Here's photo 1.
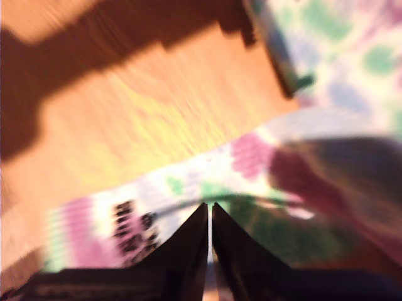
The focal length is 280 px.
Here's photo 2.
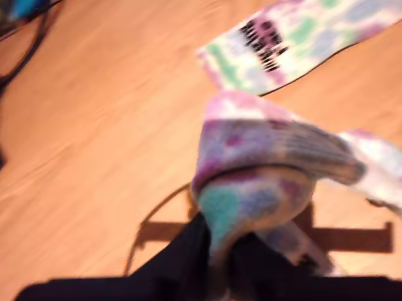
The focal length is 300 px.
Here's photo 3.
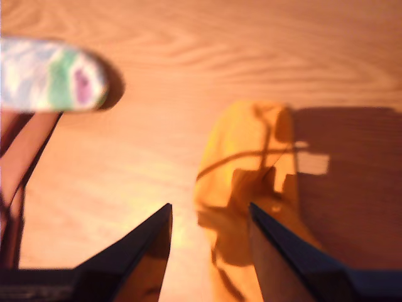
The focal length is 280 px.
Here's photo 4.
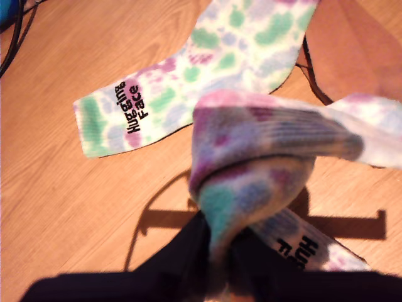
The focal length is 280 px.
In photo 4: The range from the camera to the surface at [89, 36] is 308 millimeters.
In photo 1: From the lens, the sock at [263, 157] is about 161 millimeters away.
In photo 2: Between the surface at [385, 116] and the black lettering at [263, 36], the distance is 115 millimeters.
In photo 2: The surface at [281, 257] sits 88 millimeters from the camera.
